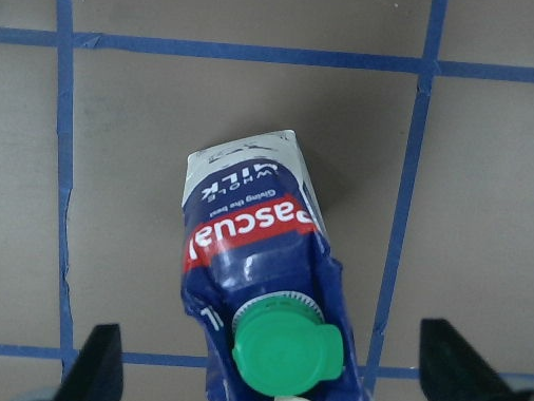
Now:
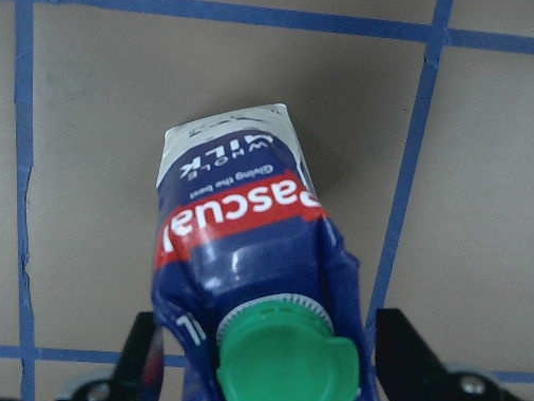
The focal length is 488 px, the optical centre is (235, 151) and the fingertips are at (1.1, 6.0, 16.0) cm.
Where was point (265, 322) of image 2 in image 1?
[269, 312]
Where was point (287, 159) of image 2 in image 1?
[288, 184]
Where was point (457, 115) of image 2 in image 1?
[450, 137]
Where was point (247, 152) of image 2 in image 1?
[255, 179]
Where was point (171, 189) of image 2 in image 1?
[194, 208]
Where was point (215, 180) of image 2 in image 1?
[230, 202]
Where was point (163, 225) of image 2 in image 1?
[188, 238]
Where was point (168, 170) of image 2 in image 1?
[191, 192]
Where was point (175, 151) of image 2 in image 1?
[197, 175]
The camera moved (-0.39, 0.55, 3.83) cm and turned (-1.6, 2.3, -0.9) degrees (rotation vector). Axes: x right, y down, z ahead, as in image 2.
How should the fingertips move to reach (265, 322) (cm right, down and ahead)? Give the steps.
In image 1: (269, 312)
Lens distortion: small
With the camera's turn undone = (269, 312) rotated by (1.6, -2.3, 0.9) degrees = (247, 297)
Disparity in y = 297 − 322 = -25 px
Pixels from centre = 297 − 151 = 146 px
Depth = (focal length × move down − pixels from centre × move ahead) / disparity = (488 × 0.55 − 146 × 3.83) / (-25) = (268.4 − 559.18) / (-25) = -290.78 / (-25) = 11.6 cm
Right of the camera = (x − centre x) × depth / focal length = (265 − 235) × 11.6 / 488 = 0.7 cm
Down from the camera = (y − centre y) × depth / focal length = (322 − 151) × 11.6 / 488 = 4.1 cm
Offset = (right, down, depth) − fingertips = (0.7, 4.1, 11.6) − (1.1, 6.0, 16.0) = (-0.4, -1.9, -4.4) cm
Would the fingertips close on that exact spot? no
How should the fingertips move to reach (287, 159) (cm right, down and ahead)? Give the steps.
In image 1: (288, 184)
Lens distortion: small
With the camera's turn undone = (288, 184) rotated by (1.6, -2.3, 0.9) degrees = (268, 171)
Disparity in x = 268 − 287 = -19 px
Pixels from centre = 268 − 235 = 33 px
Depth = (focal length × move right − pixels from centre × move ahead) / disparity = (488 × (-0.39) − 33 × 3.83) / (-19) = (-190.32 − 126.39) / (-19) = -316.71 / (-19) = 16.7 cm
Right of the camera = (x − centre x) × depth / focal length = (287 − 235) × 16.7 / 488 = 1.8 cm
Down from the camera = (y − centre y) × depth / focal length = (159 − 151) × 16.7 / 488 = 0.3 cm
Offset = (right, down, depth) − fingertips = (1.8, 0.3, 16.7) − (1.1, 6.0, 16.0) = (0.7, -5.7, 0.7) cm
Would the fingertips close on that exact spot? no
